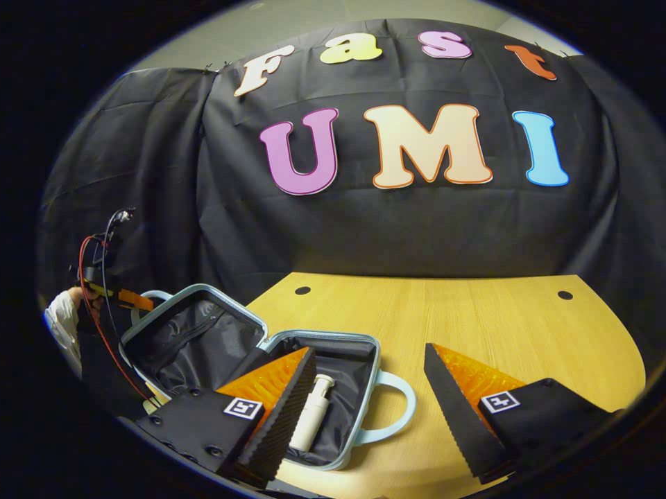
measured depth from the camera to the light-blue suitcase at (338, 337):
397 mm
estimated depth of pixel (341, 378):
347 mm
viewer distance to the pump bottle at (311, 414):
258 mm
